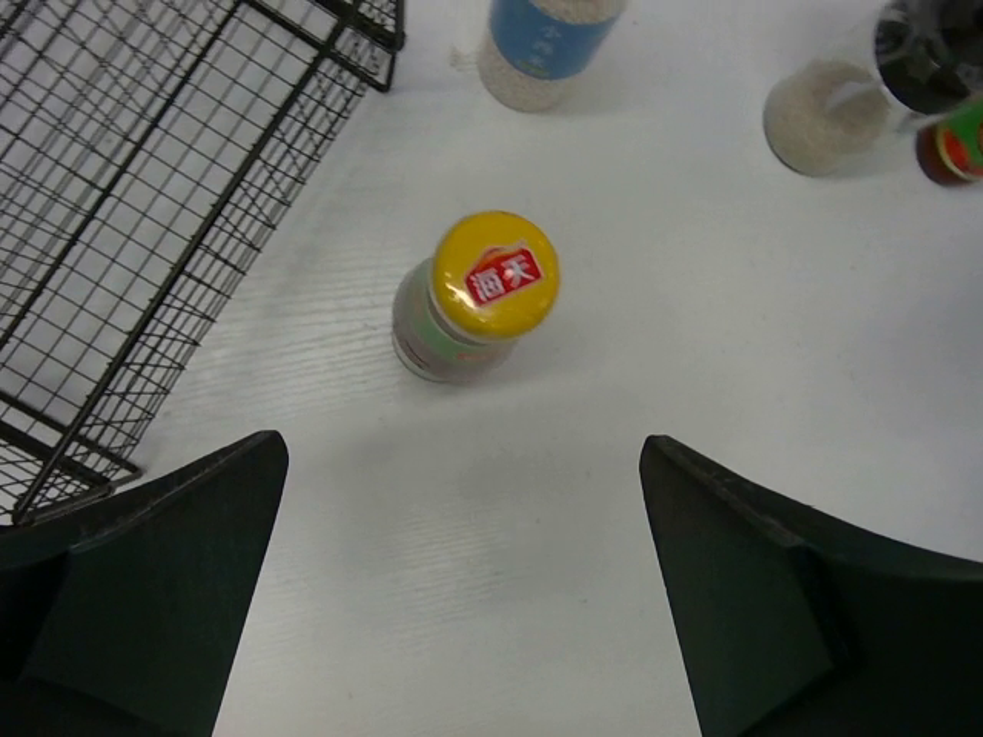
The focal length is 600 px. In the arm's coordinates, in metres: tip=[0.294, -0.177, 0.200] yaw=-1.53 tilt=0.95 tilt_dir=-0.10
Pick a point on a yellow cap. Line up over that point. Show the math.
Yellow cap: pixel (496, 264)
Spot straight below the gripper: (412, 426)
Offset right in the image ~ 0.007 m
Offset up in the image ~ 0.044 m
Image right, in the arm's axes = (cos(yaw), sin(yaw)) = (cos(-1.53), sin(-1.53)) = (0.041, -0.999)
Image up, in the arm's axes = (-sin(yaw), cos(yaw)) = (0.999, 0.041)
Move = offset right * image right + offset up * image up = 0.007 * (0.041, -0.999) + 0.044 * (0.999, 0.041) = (0.044, -0.005) m
New position = tip + move = (0.294, -0.177) + (0.044, -0.005) = (0.338, -0.182) m
Distance to move = sqrt(0.044**2 + (-0.005)**2) = 0.044 m
Lined up before moving (within 0.02 m)? 0.044 >= 0.02, so no
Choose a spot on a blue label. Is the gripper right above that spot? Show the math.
Blue label: pixel (544, 46)
Spot straight below the gripper: (412, 426)
Offset right in the image ~ 0.053 m
Offset up in the image ~ 0.176 m
Image right, in the arm's axes = (cos(yaw), sin(yaw)) = (cos(-1.53), sin(-1.53)) = (0.041, -0.999)
Image up, in the arm's axes = (-sin(yaw), cos(yaw)) = (0.999, 0.041)
Move = offset right * image right + offset up * image up = 0.053 * (0.041, -0.999) + 0.176 * (0.999, 0.041) = (0.178, -0.046) m
New position = tip + move = (0.294, -0.177) + (0.178, -0.046) = (0.472, -0.223) m
Distance to move = sqrt(0.178**2 + (-0.046)**2) = 0.184 m
Lined up (within 0.02 m)? 0.184 >= 0.02, so no
